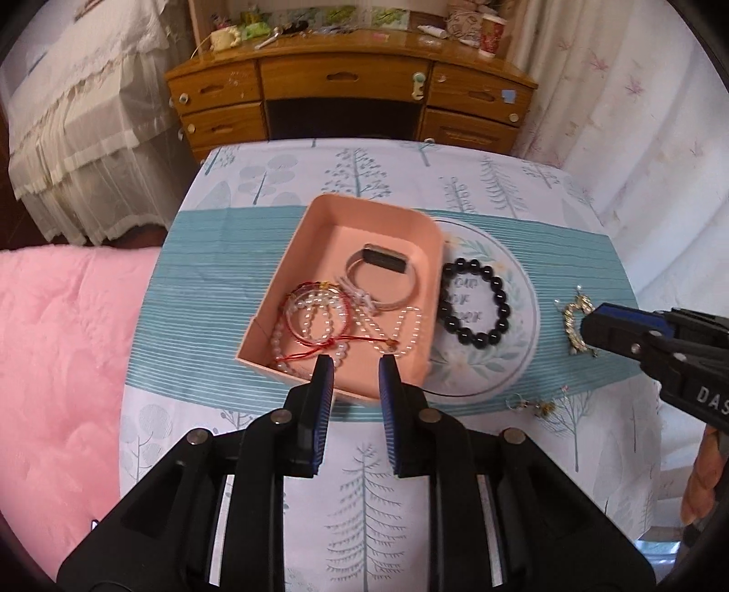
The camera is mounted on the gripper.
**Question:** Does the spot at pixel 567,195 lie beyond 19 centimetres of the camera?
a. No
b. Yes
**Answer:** b

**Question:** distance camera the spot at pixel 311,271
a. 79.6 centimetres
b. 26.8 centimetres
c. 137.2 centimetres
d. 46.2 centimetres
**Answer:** b

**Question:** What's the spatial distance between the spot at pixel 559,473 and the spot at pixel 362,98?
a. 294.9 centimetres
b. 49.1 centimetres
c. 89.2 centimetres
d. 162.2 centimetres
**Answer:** c

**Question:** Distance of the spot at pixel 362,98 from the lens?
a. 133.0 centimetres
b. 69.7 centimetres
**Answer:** b

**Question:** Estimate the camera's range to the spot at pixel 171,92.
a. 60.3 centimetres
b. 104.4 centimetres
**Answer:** a

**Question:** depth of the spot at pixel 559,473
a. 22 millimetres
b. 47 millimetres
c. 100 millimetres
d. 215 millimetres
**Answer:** b

